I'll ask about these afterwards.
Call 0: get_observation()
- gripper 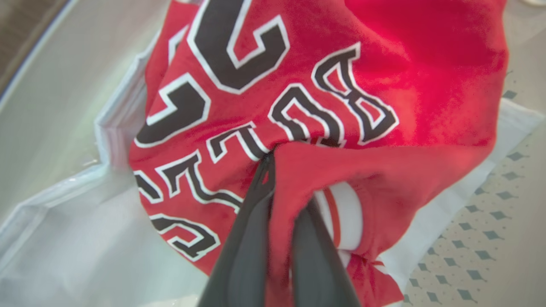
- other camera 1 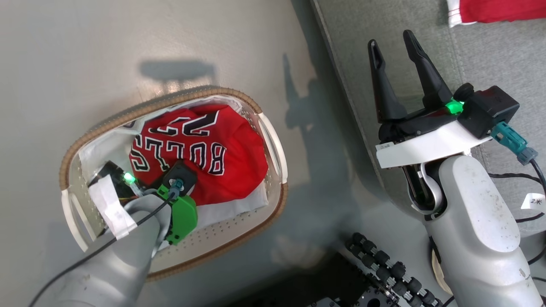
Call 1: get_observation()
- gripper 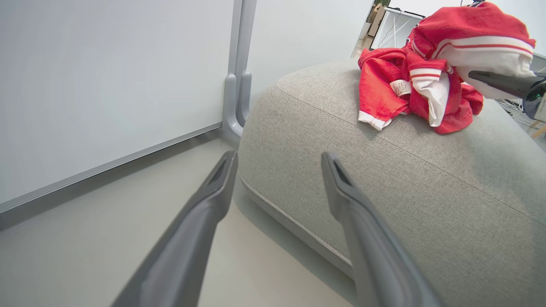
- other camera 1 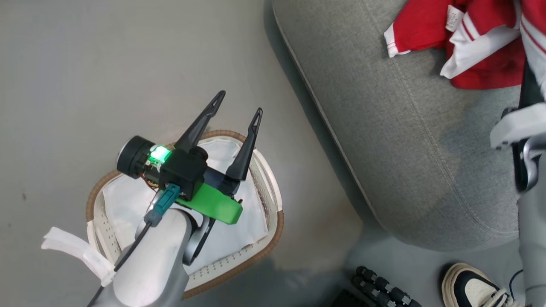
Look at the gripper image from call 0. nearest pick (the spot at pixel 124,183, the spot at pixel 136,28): the spot at pixel 136,28
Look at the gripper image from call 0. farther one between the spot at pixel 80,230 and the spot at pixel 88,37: the spot at pixel 80,230
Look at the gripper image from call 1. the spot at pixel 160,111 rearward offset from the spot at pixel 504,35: 25.8 cm
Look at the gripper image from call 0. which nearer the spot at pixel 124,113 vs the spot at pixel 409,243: the spot at pixel 124,113
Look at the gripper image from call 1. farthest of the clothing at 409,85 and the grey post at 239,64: the grey post
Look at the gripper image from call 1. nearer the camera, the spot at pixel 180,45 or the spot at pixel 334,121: the spot at pixel 334,121
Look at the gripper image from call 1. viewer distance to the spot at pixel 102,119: 39.7 cm
